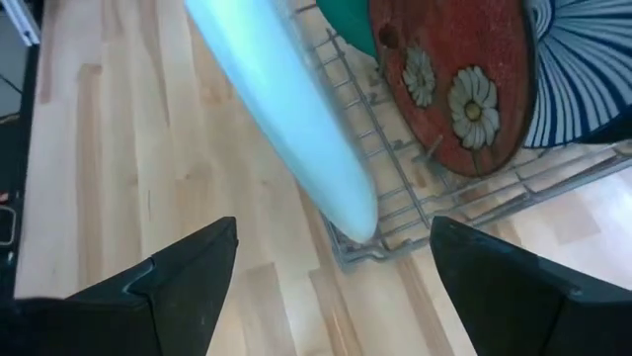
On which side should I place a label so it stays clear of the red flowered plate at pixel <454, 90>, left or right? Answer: Left
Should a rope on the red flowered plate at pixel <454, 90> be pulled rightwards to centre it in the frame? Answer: No
